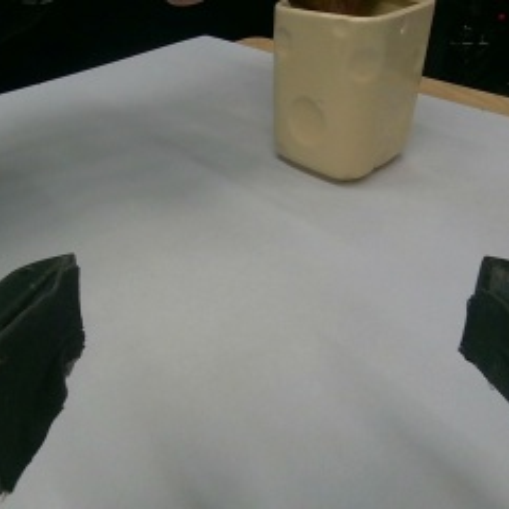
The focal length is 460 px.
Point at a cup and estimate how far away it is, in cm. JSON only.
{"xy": [350, 85], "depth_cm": 27.8}
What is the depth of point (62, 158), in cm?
38.6
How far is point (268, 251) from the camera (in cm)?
27.5
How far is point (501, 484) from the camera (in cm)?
16.4
